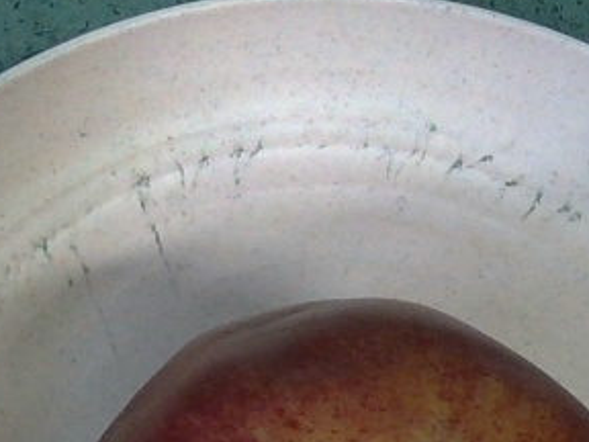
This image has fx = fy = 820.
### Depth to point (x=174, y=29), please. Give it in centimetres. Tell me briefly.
Seen from the camera, point (x=174, y=29) lies at a depth of 16.2 cm.

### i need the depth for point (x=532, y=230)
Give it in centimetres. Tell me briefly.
Looking through the camera, point (x=532, y=230) is about 17.6 cm away.

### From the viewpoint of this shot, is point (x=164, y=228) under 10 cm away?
Nope

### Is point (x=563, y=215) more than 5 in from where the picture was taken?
Yep

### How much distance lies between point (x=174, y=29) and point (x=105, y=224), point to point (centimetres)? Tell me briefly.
The vector from point (x=174, y=29) to point (x=105, y=224) has a length of 4.0 cm.

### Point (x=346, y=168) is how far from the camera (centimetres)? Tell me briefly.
In this image, the depth of point (x=346, y=168) is roughly 17.6 cm.

